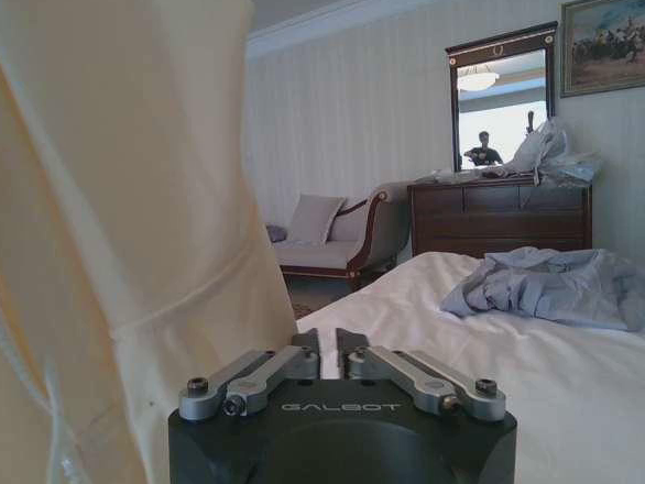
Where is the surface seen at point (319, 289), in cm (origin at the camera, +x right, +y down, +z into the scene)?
(-2.5, 41.9, 378.9)

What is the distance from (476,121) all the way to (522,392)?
3.00m

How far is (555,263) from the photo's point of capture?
1.09 meters

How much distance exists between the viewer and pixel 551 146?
2.67 meters

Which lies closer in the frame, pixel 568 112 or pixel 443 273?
pixel 443 273

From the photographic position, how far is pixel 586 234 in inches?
104.18

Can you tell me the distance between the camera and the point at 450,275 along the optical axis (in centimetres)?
141.3

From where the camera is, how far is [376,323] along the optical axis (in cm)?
98.5

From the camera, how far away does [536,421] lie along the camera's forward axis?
1.920 ft

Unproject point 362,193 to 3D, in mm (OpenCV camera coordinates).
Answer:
(364, -445, 3944)

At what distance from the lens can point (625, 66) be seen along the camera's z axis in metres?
2.79

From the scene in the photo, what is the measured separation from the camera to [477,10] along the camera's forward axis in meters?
3.19

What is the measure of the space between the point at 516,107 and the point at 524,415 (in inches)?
118.77

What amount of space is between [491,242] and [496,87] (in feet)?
3.81

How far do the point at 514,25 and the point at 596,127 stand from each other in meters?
0.91

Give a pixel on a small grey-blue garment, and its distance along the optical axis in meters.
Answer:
(553,289), 0.981 meters

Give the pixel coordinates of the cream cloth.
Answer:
(102, 229)

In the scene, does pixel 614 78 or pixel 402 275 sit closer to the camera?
pixel 402 275

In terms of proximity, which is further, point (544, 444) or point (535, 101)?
point (535, 101)
